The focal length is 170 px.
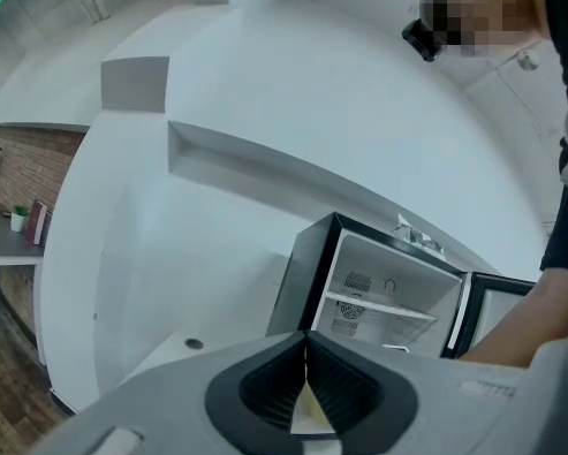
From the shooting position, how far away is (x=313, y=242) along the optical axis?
0.338 meters

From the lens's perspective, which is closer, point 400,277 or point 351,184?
point 400,277

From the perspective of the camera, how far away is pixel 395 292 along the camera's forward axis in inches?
19.00

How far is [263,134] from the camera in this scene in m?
0.583

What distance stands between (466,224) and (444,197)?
0.236 m

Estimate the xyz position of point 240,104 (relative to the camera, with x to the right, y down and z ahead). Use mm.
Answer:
(-173, -462, 592)

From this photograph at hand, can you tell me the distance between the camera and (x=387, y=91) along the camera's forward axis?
28.05 inches

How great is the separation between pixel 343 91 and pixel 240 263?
34.14 inches

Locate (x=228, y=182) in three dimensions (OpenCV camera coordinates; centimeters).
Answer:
(-22.7, -18.5, 70.8)

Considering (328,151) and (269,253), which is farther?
(269,253)

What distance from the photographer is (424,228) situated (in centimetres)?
66.5

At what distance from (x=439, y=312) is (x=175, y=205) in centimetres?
97.5

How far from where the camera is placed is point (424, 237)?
1.316 feet

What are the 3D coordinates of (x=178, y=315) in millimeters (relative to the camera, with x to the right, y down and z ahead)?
(-436, 337, 606)

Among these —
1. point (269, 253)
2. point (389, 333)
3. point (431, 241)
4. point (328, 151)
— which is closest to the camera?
point (431, 241)

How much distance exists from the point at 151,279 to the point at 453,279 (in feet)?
3.346

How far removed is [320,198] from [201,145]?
55.7cm

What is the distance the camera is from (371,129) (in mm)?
642

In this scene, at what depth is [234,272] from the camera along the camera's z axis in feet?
2.146

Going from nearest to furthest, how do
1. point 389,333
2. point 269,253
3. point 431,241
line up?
point 431,241
point 389,333
point 269,253

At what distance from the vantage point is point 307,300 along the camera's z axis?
254 millimetres

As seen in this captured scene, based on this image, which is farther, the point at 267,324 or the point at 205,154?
the point at 205,154

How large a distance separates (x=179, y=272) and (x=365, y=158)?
0.853 m
